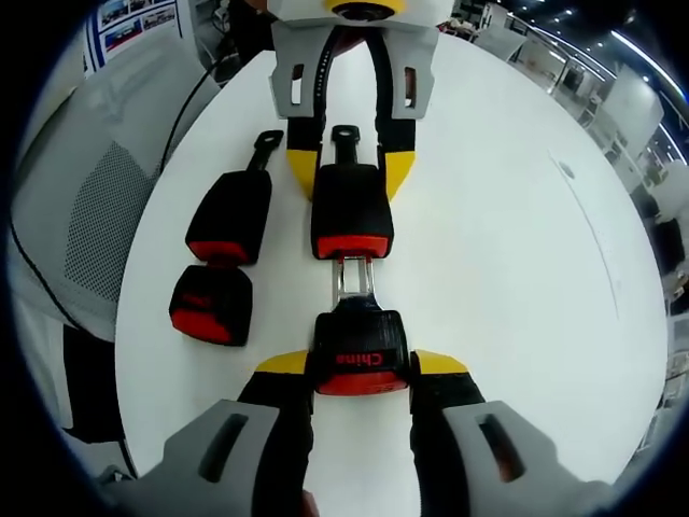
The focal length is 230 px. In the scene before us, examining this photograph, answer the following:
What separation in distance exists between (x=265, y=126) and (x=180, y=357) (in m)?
0.255

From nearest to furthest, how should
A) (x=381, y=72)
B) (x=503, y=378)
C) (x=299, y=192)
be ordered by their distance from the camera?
(x=381, y=72), (x=503, y=378), (x=299, y=192)

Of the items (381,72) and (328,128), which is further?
(328,128)

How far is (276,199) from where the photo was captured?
180 millimetres

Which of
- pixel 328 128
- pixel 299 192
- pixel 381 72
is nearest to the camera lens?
pixel 381 72

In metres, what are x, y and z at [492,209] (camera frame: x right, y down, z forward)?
(0.143, -0.050, 0.196)

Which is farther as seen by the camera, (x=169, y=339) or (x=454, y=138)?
(x=454, y=138)

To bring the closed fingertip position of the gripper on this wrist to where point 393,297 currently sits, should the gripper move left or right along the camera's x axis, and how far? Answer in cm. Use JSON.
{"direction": "right", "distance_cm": 2.4}

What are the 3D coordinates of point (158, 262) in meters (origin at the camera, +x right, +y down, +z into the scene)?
(-0.167, 0.003, 0.146)

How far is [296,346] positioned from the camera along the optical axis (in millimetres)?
132

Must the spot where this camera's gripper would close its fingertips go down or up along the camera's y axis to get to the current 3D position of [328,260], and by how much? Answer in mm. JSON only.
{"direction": "up", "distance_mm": 61}

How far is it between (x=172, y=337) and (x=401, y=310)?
16.7 centimetres

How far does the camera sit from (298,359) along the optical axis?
97 mm

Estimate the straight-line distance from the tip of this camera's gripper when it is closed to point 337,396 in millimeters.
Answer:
25

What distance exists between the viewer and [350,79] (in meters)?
0.290

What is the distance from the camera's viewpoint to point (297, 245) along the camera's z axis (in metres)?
0.163

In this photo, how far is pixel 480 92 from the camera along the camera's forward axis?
30.8 cm

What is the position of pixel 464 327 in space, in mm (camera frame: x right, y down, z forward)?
(81, 49, 144)

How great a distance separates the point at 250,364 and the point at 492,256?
0.672 feet

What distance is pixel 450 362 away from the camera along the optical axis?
9.0 centimetres

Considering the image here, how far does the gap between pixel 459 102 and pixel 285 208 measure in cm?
32.8

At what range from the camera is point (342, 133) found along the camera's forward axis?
0.203m

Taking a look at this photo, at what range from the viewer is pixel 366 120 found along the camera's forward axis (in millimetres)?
234

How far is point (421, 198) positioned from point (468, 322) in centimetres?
11.3

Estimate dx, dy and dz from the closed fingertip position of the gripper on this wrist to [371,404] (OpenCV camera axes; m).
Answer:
(0.009, 0.027, -0.007)

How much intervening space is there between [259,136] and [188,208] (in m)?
0.104

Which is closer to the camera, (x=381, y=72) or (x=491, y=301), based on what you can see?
(x=381, y=72)
